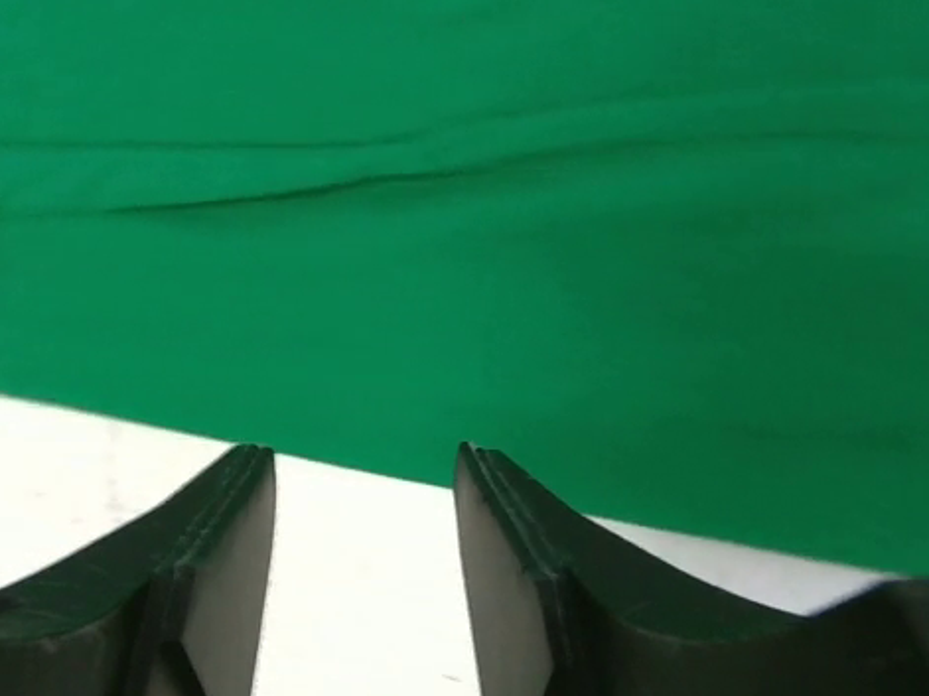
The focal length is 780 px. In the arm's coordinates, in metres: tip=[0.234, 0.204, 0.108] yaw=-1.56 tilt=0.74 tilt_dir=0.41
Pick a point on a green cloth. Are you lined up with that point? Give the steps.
Green cloth: at (604, 186)
Going straight down, the gripper lands at: (468, 351)
Offset right in the picture ~ 0.039 m
Offset up in the picture ~ 0.052 m
Picture right, in the arm's axes = (cos(yaw), sin(yaw)) = (cos(-1.56), sin(-1.56)) = (0.011, -1.000)
Picture up, in the arm's axes = (-sin(yaw), cos(yaw)) = (1.000, 0.011)
Move = offset right * picture right + offset up * picture up = 0.039 * (0.011, -1.000) + 0.052 * (1.000, 0.011) = (0.052, -0.038) m
New position = tip + move = (0.234, 0.204) + (0.052, -0.038) = (0.286, 0.166) m
Length of the move = sqrt(0.052**2 + (-0.038)**2) = 0.064 m
Lined up (within 0.02 m)? 0.064 >= 0.02, so no
